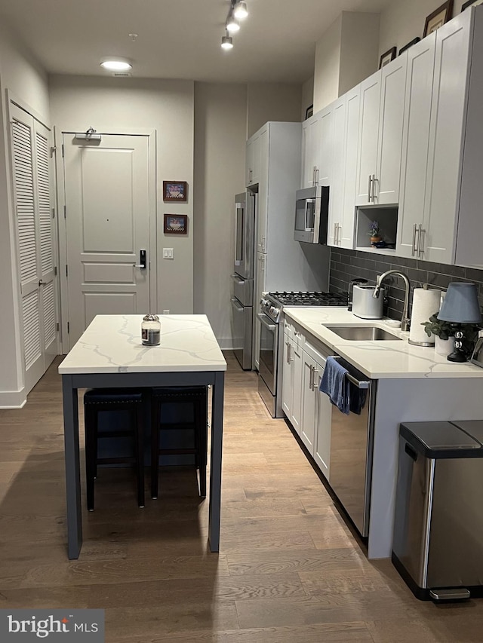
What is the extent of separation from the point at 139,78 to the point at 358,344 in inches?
169

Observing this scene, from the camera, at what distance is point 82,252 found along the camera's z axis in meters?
6.25

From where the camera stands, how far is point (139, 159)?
6.16 metres

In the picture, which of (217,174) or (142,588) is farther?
(217,174)

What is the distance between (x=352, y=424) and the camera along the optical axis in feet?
9.21

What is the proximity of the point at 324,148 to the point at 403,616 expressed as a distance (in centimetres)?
311

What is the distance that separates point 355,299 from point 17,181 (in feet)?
9.24

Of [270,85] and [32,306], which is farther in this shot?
[270,85]

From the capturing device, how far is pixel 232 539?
2826mm

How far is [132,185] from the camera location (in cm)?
620

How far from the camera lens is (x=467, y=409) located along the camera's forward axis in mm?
2615

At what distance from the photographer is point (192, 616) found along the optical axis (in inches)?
88.7

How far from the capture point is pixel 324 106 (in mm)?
4531

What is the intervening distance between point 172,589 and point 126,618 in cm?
24

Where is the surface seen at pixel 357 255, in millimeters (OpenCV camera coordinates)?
(894, -512, 4535)

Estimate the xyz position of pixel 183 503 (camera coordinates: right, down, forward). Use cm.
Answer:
(-31, 98, 316)

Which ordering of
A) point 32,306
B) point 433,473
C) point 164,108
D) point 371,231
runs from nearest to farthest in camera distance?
point 433,473
point 371,231
point 32,306
point 164,108

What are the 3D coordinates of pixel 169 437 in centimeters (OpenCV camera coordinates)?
(-42, 68, 344)

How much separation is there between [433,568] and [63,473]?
7.09 feet

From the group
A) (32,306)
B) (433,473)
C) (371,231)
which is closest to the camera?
(433,473)

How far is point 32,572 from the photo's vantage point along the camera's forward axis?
2.51 m

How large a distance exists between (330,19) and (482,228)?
2544mm

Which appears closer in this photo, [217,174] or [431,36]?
[431,36]
